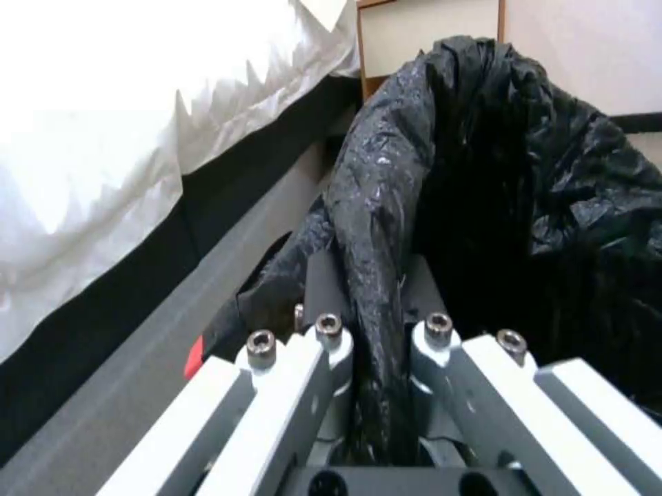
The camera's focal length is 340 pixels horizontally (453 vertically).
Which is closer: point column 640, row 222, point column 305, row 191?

point column 640, row 222

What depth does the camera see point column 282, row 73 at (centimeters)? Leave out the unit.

70.8

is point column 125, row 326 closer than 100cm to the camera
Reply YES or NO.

YES

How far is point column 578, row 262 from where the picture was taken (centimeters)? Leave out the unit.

16.7

